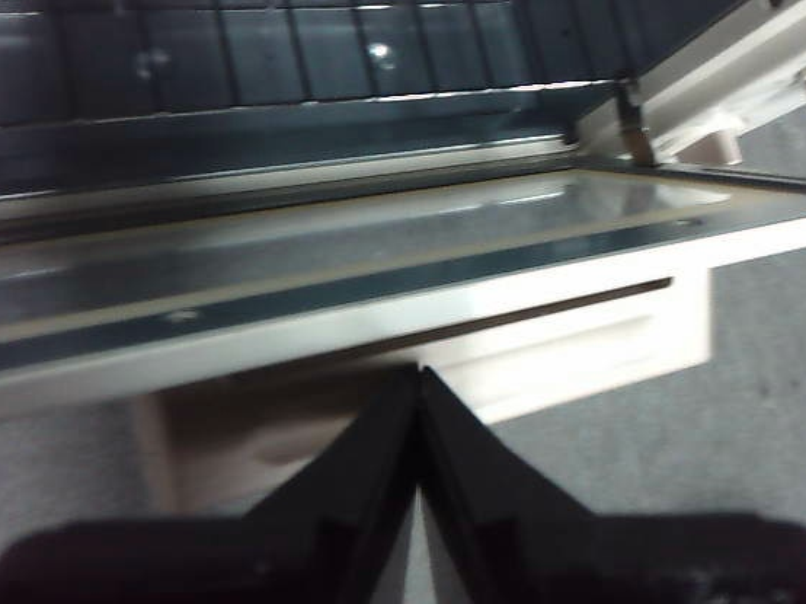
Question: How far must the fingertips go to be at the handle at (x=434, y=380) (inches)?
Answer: roughly 0.3 in

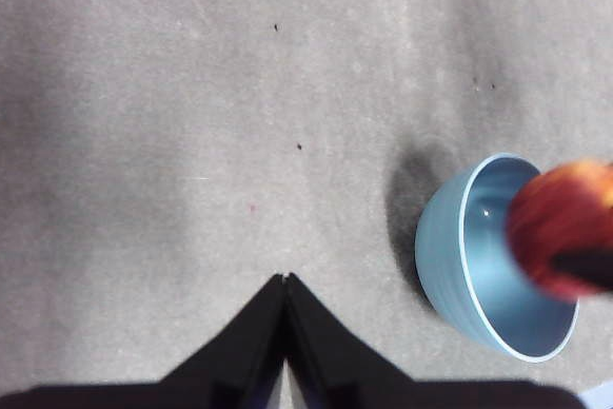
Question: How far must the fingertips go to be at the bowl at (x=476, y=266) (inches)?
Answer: roughly 9.9 in

